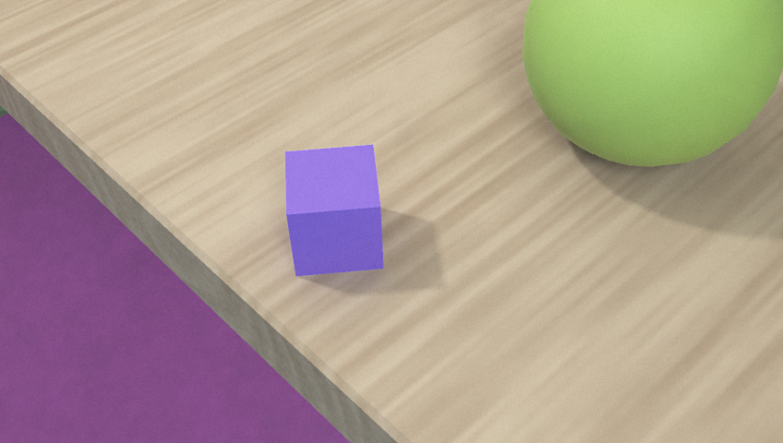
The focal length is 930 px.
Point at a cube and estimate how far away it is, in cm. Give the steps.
Location: (333, 209)
Opposite edges: (328, 148), (338, 272)
Span in the image = sqrt((338 - 328)^2 + (272 - 148)^2) = 124 px
Actual span ≈ 3.7 cm
Distance from the camera = focal length * actual span / span in the image = 930 * 3.7 / 124 = 27.8 cm
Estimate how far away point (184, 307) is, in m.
1.352
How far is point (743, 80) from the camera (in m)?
0.264
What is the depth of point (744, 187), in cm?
30.1
